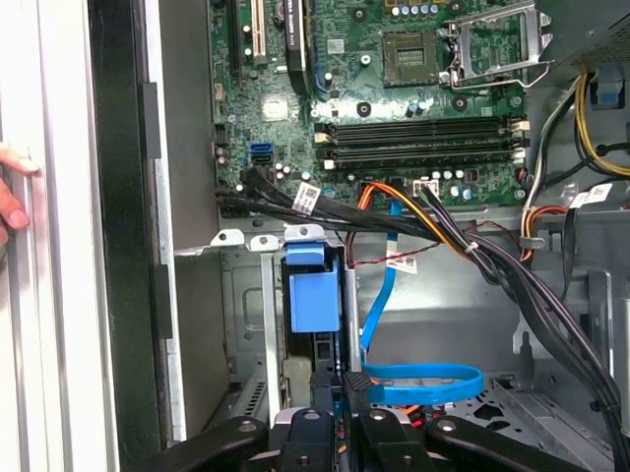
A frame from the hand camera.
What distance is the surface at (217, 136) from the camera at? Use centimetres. 30.3 cm
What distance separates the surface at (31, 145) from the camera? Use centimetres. 33.9 cm
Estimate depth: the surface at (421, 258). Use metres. 0.328 m
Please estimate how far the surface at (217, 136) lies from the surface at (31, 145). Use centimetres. 17.6 cm
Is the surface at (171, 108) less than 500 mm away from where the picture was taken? yes
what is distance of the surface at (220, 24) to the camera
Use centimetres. 30.9 cm
